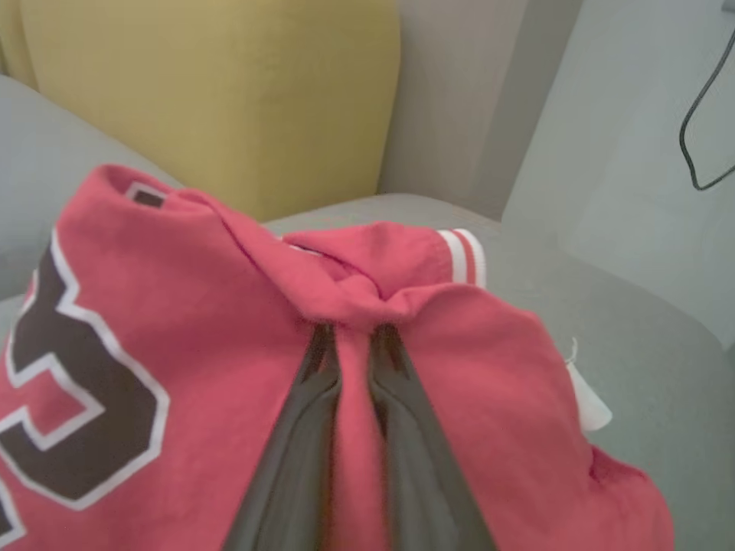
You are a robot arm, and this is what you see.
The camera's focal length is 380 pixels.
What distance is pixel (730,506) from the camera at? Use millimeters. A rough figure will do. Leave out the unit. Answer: 249
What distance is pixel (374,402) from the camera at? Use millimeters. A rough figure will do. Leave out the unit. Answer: 81
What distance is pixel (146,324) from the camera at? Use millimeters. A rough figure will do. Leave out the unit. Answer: 88
